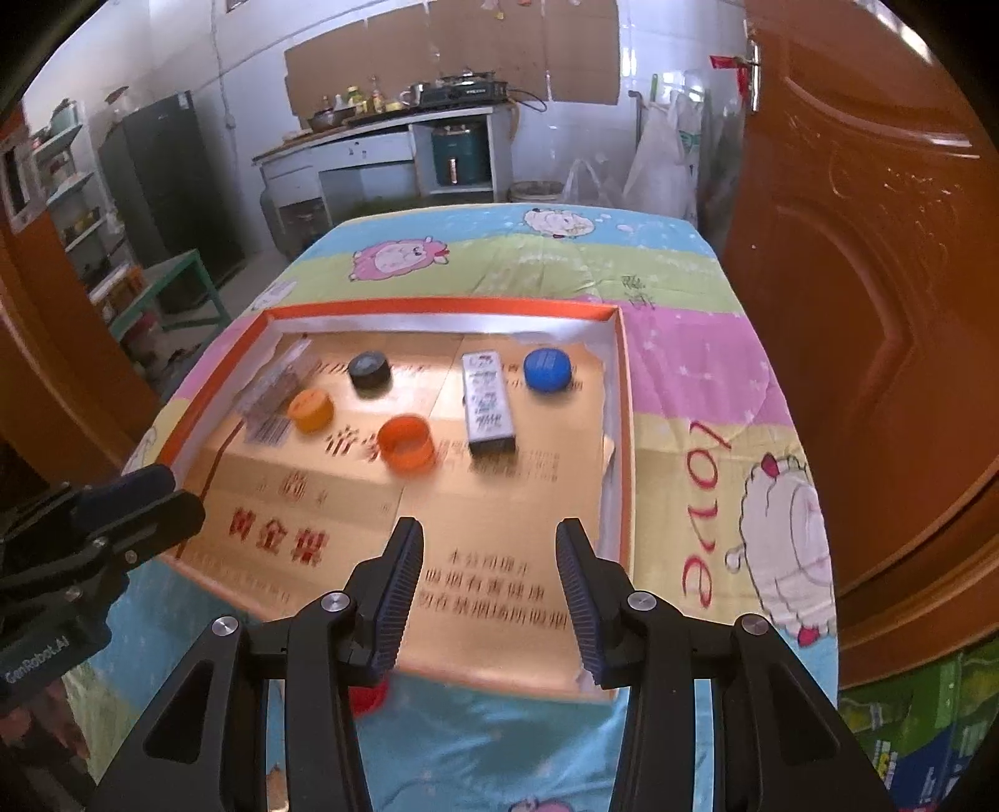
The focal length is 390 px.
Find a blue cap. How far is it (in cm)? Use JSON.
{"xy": [546, 368], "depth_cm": 23.0}
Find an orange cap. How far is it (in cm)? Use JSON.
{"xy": [404, 438], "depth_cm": 20.5}
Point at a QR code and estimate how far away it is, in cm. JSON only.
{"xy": [272, 432], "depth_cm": 23.3}
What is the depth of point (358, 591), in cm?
8.2
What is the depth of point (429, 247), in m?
0.402
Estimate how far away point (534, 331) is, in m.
0.265
